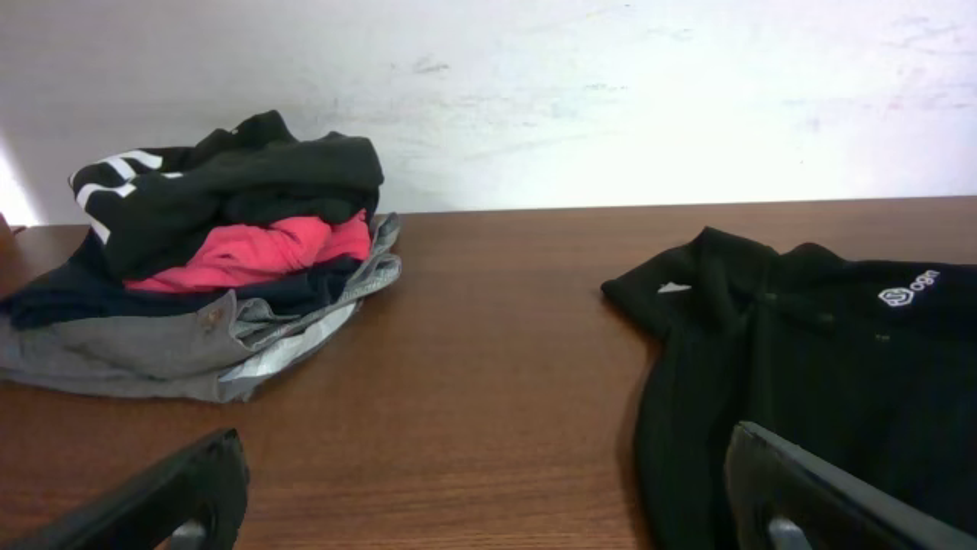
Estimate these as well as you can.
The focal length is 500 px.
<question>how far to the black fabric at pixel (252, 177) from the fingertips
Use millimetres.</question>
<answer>344 mm</answer>
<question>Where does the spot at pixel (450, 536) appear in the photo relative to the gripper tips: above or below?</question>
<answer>below</answer>
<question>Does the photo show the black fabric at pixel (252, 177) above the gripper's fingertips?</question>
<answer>yes</answer>
